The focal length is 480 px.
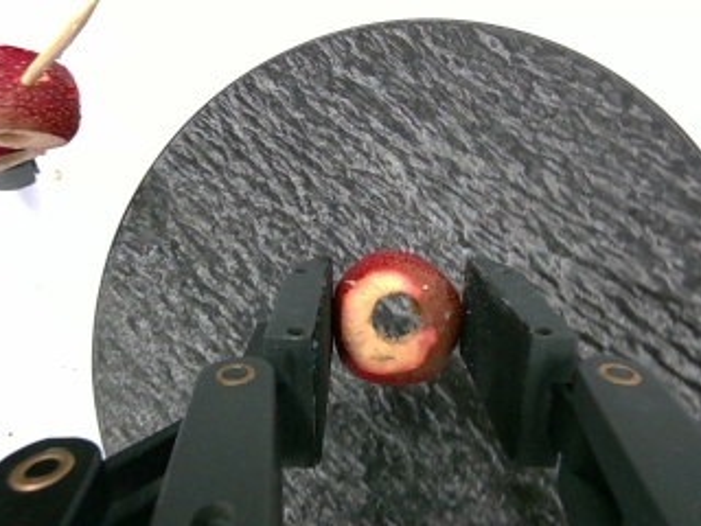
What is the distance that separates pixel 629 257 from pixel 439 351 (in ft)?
0.297

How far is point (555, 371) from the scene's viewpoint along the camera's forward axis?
0.071m

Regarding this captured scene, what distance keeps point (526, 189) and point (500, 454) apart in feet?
0.275

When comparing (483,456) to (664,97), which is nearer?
(483,456)

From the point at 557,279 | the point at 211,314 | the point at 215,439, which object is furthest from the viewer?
the point at 211,314

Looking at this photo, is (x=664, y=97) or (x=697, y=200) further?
(x=664, y=97)

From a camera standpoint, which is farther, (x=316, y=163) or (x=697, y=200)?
(x=316, y=163)

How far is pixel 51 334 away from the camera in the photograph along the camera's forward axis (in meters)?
0.199

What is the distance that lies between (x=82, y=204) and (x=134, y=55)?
0.076 m

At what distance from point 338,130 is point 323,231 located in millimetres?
38

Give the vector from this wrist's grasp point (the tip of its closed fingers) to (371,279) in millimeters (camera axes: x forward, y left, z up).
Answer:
(-26, 7, 6)

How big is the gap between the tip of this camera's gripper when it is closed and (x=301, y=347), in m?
0.044

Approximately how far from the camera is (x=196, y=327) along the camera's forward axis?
6.67 inches

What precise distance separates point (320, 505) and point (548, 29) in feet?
0.623

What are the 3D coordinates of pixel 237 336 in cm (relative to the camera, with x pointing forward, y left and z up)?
(16.8, 4.0, -2.6)

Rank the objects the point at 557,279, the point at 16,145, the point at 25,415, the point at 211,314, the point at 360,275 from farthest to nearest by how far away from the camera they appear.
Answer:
the point at 25,415
the point at 211,314
the point at 557,279
the point at 16,145
the point at 360,275

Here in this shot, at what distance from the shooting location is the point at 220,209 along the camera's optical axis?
0.177m

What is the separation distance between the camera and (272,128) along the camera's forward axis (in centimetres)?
17.8

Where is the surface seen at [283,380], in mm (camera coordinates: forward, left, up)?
(73, 10, -18)

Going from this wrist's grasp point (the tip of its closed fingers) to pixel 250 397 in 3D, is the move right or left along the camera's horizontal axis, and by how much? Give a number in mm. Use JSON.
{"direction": "left", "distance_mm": 24}

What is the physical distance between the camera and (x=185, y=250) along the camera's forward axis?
0.175 metres

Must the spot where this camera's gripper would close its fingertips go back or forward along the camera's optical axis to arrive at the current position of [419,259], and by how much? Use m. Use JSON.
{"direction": "back", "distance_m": 0.022}

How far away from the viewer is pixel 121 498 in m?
0.062

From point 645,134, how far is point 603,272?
0.044 metres

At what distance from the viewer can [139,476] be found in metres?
0.064

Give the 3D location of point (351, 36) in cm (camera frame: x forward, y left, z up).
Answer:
(17.3, -0.1, 8.2)

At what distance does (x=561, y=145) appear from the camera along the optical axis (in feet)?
0.501
